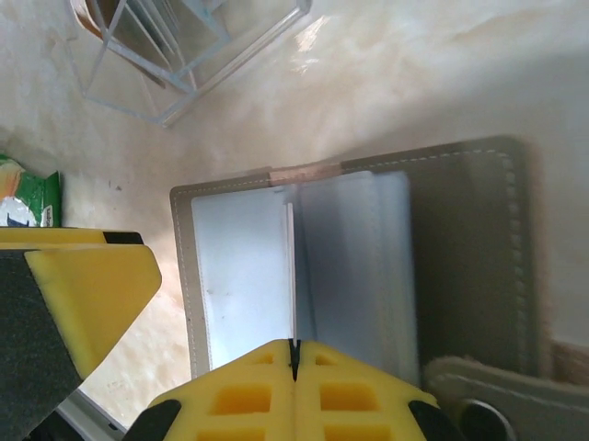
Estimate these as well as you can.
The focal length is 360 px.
Input: How far is the surface at (109, 283) from where the picture was taken? (Unit: meters) Number only.
Output: 0.103
Input: Need depth of the surface at (442, 45) from the camera. (Unit: meters) Number only.
Output: 0.104
Input: Of the two, the surface at (261, 141) and the surface at (327, 69), which is closest to the camera?
Output: surface at (327, 69)
Input: So how far is the surface at (261, 141) from the surface at (442, 45)? (Unit: meters) Number only.
Output: 0.073
Input: the camera and the surface at (412, 407) less than 0.084 m apart? (Y/N)
Output: Y
